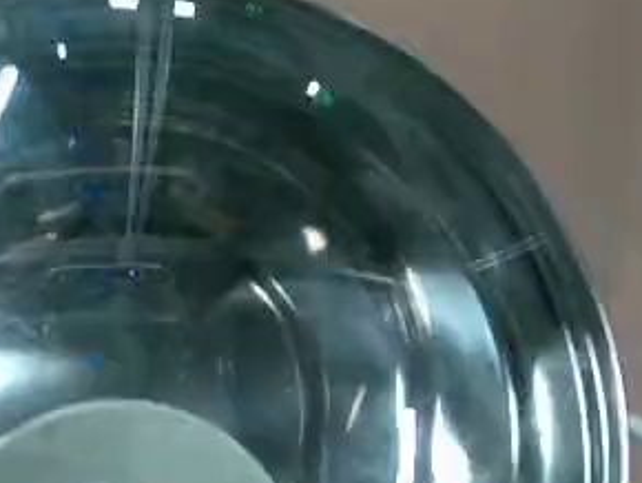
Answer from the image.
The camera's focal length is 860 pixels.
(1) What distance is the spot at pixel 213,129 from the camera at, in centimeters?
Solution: Approx. 19.8 cm
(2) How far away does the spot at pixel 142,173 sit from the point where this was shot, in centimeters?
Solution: Approx. 19.9 cm
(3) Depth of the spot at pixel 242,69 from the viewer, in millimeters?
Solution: Approx. 189 mm
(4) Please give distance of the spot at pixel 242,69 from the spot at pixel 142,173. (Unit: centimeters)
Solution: Approx. 3.3 cm
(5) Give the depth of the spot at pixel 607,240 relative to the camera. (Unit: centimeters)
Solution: Approx. 34.6 cm
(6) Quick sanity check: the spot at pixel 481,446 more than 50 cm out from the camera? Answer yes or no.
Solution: No
